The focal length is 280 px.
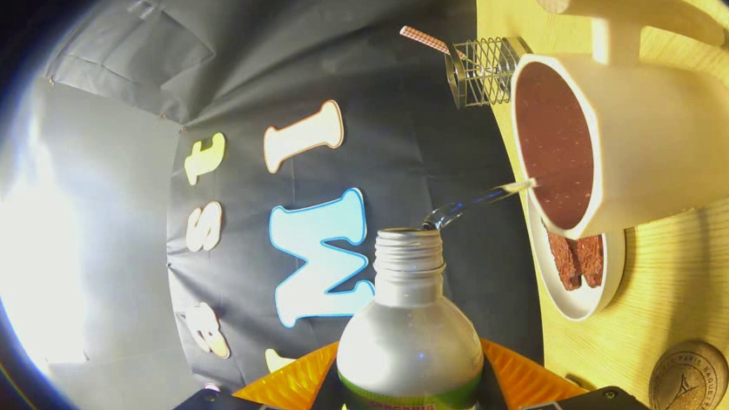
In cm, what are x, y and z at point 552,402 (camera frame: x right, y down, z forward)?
(5.5, 7.0, 5.2)

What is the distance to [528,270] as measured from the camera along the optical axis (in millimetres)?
477

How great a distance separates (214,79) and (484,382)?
48.22 inches

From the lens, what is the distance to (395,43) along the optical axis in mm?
730

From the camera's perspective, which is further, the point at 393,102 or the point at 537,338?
the point at 393,102

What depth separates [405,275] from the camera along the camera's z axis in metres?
0.097

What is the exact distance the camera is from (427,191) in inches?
23.25

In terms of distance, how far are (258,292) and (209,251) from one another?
270mm

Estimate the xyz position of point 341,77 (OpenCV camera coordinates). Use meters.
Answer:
(-0.083, -0.435, 0.778)

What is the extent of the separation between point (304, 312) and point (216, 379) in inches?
22.58

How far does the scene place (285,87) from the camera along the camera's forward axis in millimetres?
854

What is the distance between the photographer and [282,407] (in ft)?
0.235

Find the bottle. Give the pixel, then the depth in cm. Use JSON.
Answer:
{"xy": [410, 364], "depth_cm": 8.4}

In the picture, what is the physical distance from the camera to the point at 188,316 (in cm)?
82.4

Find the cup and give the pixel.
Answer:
[629, 147]

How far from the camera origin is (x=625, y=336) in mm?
158

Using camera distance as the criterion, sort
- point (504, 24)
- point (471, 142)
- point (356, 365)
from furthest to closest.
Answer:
1. point (471, 142)
2. point (504, 24)
3. point (356, 365)

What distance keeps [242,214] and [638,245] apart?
2.840 ft
